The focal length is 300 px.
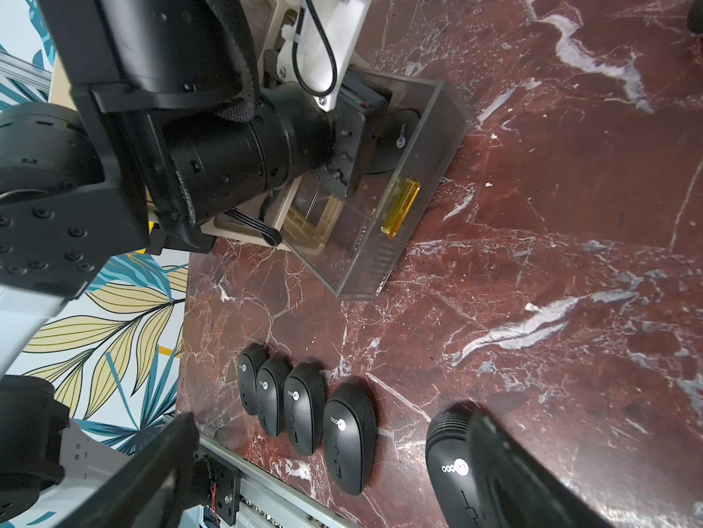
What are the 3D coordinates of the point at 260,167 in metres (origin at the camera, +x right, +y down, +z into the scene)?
(-0.054, -0.053, 0.170)

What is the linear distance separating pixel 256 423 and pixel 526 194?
1.490ft

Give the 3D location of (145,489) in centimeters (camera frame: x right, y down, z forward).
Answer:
(-4.9, 5.0, 6.7)

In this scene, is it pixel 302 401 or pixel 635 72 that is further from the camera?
pixel 302 401

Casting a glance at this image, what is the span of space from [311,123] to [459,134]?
0.16m

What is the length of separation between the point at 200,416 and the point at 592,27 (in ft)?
2.50

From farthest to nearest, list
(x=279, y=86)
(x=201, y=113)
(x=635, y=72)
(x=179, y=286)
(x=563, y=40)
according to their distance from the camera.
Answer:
(x=179, y=286)
(x=563, y=40)
(x=635, y=72)
(x=279, y=86)
(x=201, y=113)

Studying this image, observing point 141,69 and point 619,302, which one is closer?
point 141,69

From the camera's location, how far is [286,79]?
7.92 inches

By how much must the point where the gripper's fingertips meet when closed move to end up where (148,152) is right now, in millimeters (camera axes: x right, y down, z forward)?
(-93, -101, 42)

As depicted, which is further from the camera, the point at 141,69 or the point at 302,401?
the point at 302,401

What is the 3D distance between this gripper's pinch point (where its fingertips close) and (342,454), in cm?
24.3

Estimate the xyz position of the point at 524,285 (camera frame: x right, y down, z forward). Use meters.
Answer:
(0.132, 0.015, 0.240)

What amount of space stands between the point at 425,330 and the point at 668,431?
15.4cm

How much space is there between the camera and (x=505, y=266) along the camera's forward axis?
0.25 meters

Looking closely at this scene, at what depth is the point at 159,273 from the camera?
767 millimetres

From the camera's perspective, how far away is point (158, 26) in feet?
0.35

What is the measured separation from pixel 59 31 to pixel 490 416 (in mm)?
323

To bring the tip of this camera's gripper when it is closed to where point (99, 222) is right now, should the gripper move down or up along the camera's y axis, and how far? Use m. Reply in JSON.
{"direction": "up", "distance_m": 0.067}

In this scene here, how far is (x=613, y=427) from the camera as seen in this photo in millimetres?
199

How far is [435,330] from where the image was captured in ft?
0.93

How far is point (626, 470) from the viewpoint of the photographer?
19.4cm

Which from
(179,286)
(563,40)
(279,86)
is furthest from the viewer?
(179,286)

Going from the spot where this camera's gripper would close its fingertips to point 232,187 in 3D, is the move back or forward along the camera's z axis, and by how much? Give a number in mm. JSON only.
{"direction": "forward", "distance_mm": 65}

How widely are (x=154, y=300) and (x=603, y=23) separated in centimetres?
91.6

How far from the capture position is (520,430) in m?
0.23

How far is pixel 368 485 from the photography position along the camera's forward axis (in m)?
0.31
